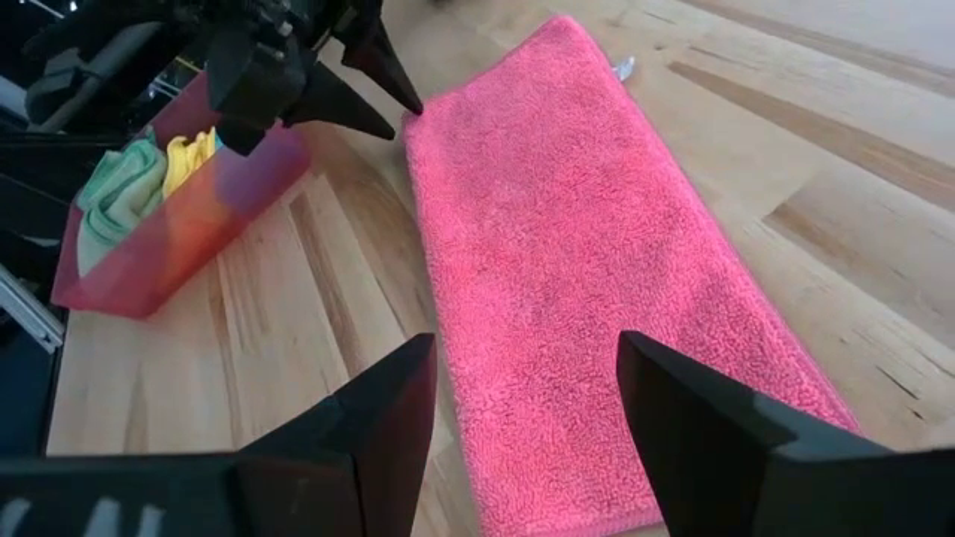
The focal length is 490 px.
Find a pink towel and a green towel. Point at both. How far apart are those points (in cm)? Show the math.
Pink towel: pixel (578, 248), depth: about 25.6 cm
Green towel: pixel (121, 196), depth: about 43.1 cm
Difference in the image plane: about 38.0 cm
Depth difference = 43.1 - 25.6 = 17.5 cm
Total distance = sqrt(difference in the image plane^2 + depth difference^2) = sqrt(38.0^2 + 17.5^2) = 41.8 cm
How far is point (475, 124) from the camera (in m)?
0.343
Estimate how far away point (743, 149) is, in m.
0.241
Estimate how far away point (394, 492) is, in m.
0.075
